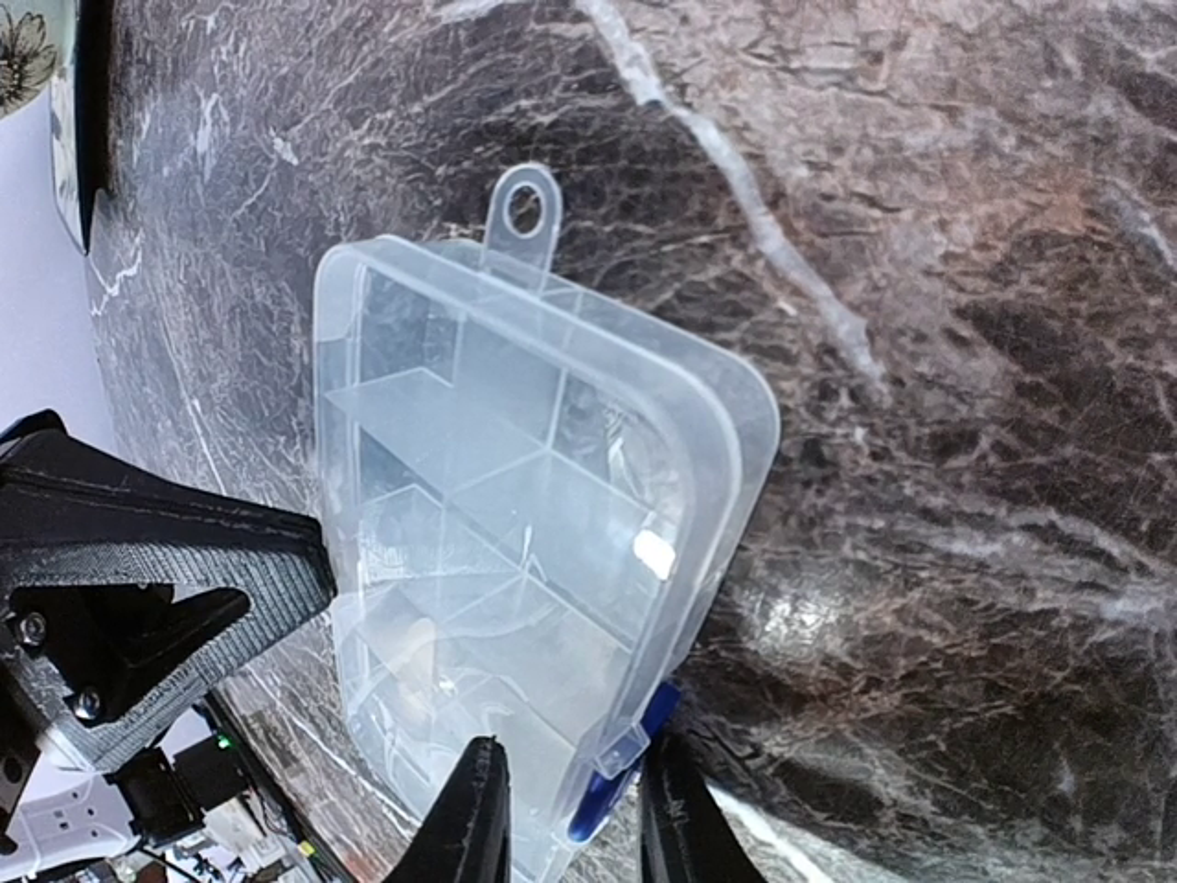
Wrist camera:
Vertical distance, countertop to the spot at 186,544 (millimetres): 45
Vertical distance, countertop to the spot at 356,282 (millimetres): 16
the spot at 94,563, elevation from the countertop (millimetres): 62
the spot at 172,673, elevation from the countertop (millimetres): 56
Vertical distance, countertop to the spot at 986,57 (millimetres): 0
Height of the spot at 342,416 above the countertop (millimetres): 18
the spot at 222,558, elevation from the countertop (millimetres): 40
